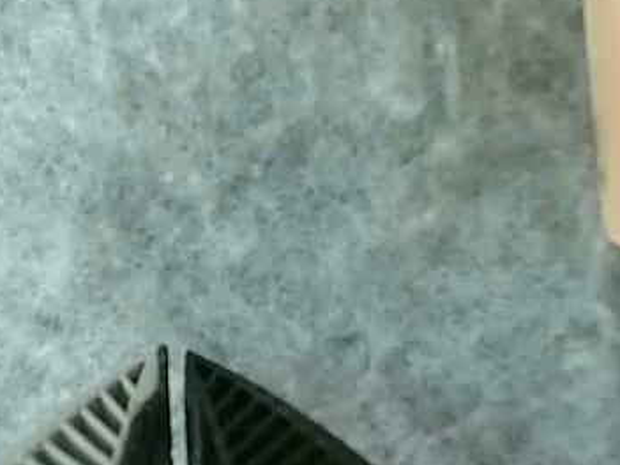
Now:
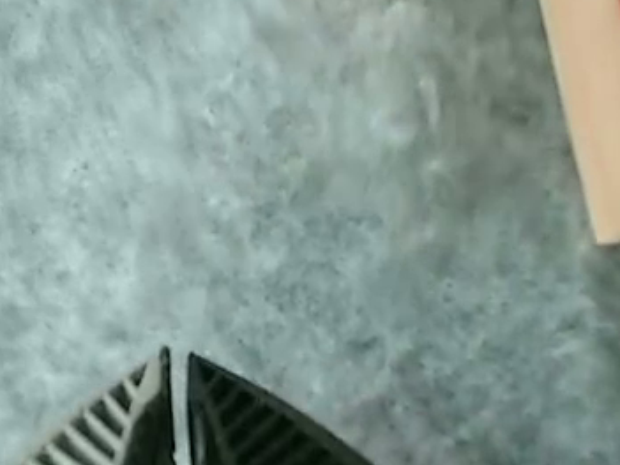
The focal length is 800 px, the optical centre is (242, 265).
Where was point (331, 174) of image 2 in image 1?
[312, 141]
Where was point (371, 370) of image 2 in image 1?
[353, 368]
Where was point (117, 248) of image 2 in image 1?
[43, 225]
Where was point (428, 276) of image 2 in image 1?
[421, 265]
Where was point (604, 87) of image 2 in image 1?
out of view
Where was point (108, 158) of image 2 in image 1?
[25, 112]
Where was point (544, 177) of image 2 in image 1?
[565, 154]
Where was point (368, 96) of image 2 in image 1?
[361, 44]
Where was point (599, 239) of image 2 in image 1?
out of view
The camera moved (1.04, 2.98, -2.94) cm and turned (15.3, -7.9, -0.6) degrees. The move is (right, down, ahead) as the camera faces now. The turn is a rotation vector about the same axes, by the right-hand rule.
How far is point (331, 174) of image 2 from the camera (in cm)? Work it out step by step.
Match in image 1: (312, 141)
Lens distortion: small
Corrected for the turn = (312, 141) rotated by (-15.3, 7.9, 0.6) degrees = (425, 357)
Parallax in y = 357 − 174 = 183 px
Pixels from centre = 357 − 265 = 92 px
Depth = (focal length × move down − pixels from centre × move ahead) ÷ parallax = (800 × 2.98 − 92 × (-2.94)) ÷ 183 = (2384 − (-270.48)) ÷ 183 = 2654.48 ÷ 183 = 14.5 cm
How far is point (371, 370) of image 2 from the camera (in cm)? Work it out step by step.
Match in image 1: (353, 368)
Lens distortion: small
Corrected for the turn = (353, 368) rotated by (-15.3, 7.9, 0.6) degrees = (480, 608)
Parallax in y = 608 − 370 = 238 px
Pixels from centre = 608 − 265 = 343 px
Depth = (focal length × move down − pixels from centre × move ahead) ÷ parallax = (800 × 2.98 − 343 × (-2.94)) ÷ 238 = (2384 − (-1008.42)) ÷ 238 = 3392.42 ÷ 238 = 14.3 cm
